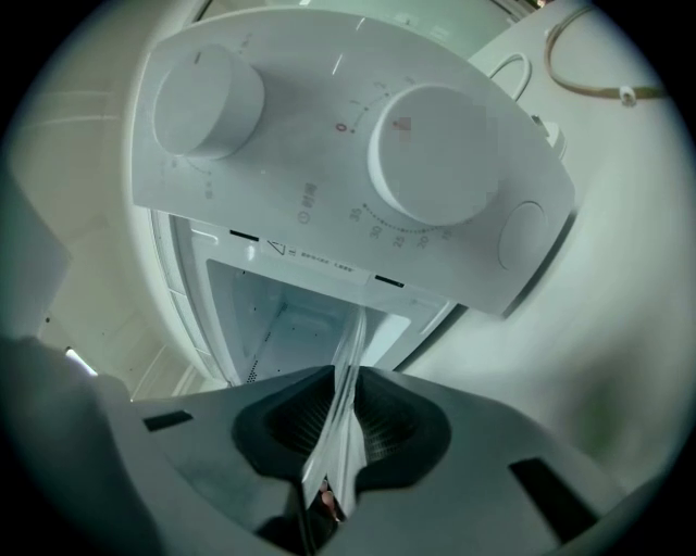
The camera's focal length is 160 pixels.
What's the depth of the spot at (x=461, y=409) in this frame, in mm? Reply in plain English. The depth is 51 mm.
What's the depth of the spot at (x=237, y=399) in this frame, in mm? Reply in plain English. The depth is 57 mm.
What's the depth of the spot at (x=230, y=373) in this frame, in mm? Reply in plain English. The depth is 226 mm.
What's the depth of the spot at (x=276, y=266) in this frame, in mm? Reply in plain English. The depth is 110 mm.
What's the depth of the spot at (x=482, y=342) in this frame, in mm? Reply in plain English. The depth is 106 mm.
